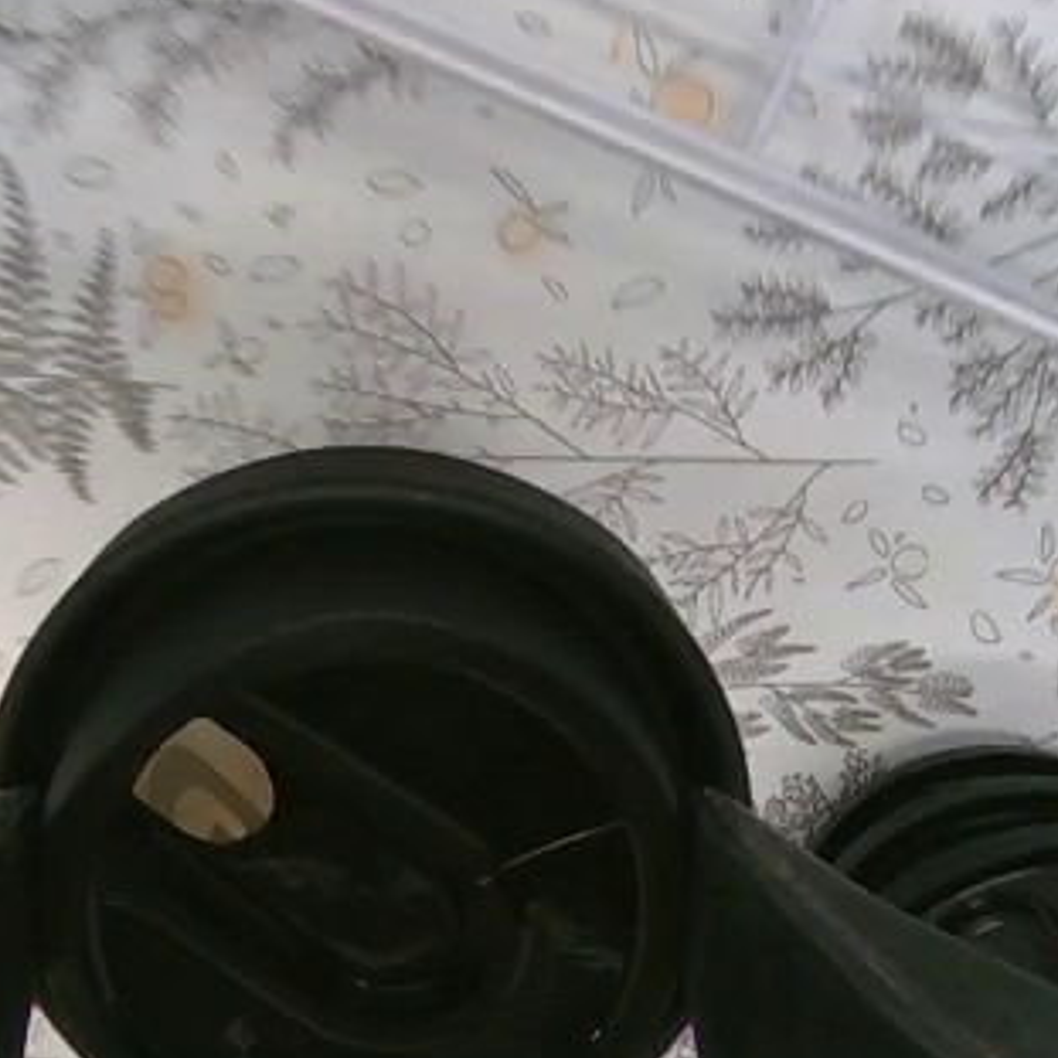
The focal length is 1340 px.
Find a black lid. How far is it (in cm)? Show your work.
Position in the image: (365, 944)
Edges: (40, 897), (732, 721)
Size in the image = √((732 − 40)² + (897 − 721)²) = 714 px
Actual size ≈ 7.5 cm
Depth = focal length × actual size / size in the image = 1340 × 7.5 / 714 = 14.1 cm
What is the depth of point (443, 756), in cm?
13.8
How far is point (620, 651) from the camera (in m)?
0.139
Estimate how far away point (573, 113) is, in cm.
28.3
